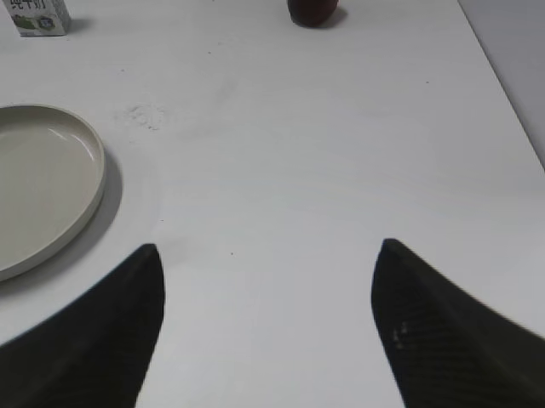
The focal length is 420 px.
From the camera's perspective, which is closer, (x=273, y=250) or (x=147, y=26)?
(x=273, y=250)

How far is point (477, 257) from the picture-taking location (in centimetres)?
35.0

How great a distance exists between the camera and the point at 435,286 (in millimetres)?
94

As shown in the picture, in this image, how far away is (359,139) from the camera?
440 mm

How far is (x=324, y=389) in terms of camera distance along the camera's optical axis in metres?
0.30

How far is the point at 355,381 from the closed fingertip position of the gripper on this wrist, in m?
0.22

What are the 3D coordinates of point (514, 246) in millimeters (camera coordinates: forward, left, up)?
(354, -202, -49)

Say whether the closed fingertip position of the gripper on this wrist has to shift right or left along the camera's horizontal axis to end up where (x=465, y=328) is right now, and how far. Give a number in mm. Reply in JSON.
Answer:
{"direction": "right", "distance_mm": 36}

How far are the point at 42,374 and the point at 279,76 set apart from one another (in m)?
0.48

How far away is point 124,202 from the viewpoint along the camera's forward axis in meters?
0.40

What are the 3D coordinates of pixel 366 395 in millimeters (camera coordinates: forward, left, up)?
(296, -65, -146)

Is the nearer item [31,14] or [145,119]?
[145,119]

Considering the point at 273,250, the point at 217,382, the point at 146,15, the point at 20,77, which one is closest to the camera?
the point at 217,382

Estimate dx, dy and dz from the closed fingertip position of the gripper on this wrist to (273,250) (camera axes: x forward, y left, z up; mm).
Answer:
(246, -1, -29)

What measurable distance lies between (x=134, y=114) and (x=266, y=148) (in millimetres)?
163

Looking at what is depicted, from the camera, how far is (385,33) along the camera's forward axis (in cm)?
55.3

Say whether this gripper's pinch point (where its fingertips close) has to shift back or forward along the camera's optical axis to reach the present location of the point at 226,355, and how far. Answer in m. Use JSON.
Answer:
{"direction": "forward", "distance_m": 0.197}

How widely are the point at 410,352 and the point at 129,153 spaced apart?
0.40 m

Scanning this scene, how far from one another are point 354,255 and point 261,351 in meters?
0.11

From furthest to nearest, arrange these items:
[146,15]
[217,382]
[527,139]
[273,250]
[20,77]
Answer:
[146,15], [20,77], [527,139], [273,250], [217,382]

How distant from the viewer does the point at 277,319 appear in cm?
33.2

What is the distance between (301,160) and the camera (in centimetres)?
42.7

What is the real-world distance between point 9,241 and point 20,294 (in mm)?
52

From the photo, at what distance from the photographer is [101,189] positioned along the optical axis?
1.258ft

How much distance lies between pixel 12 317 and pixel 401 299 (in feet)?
1.14

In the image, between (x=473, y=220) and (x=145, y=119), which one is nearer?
(x=473, y=220)

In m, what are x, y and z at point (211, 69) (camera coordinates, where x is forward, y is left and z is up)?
(0.520, 0.078, 0.148)
